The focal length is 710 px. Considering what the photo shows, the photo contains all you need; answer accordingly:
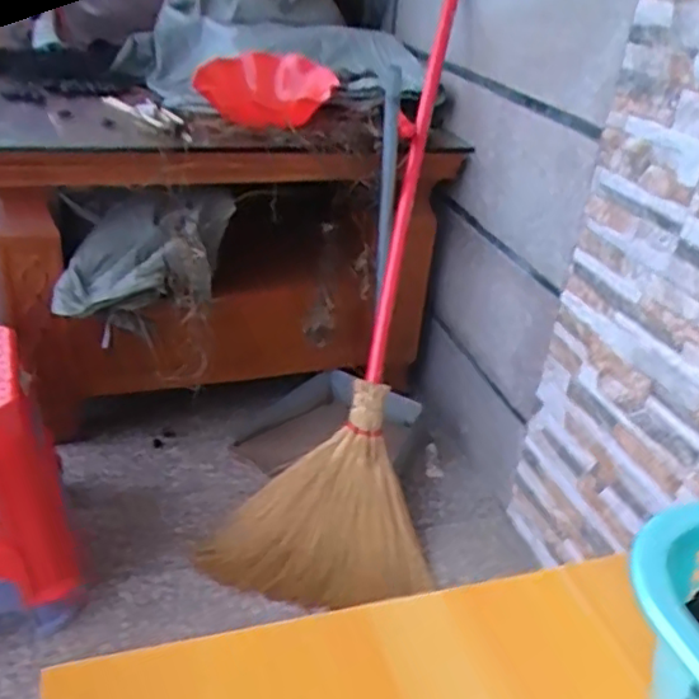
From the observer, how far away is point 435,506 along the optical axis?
1218 millimetres

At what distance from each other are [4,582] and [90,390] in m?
0.419

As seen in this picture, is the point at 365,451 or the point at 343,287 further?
the point at 343,287

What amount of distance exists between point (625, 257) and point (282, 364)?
66.2 cm

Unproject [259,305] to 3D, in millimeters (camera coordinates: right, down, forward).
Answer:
(-153, -75, 1223)

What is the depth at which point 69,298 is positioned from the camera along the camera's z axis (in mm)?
1080

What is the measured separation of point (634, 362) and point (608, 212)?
19.7 cm

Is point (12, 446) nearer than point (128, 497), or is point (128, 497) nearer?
point (12, 446)

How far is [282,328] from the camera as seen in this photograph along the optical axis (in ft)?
4.170

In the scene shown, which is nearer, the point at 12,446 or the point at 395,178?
the point at 12,446

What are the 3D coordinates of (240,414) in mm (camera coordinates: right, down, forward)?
(-201, 121, 1329)

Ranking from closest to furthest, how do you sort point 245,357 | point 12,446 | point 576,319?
1. point 12,446
2. point 576,319
3. point 245,357

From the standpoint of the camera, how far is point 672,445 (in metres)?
0.830

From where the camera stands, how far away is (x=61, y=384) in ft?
3.996

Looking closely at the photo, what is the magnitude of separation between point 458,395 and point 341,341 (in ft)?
0.824

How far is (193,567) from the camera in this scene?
1.039m

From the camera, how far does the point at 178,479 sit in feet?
4.034

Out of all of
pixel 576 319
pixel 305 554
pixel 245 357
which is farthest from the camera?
pixel 245 357

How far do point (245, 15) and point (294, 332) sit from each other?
0.787m

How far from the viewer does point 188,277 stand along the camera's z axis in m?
1.131

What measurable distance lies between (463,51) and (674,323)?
66.9cm

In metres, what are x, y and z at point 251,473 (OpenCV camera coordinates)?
(-0.165, 0.208, 1.204)

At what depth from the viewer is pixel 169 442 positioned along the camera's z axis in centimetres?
129.1
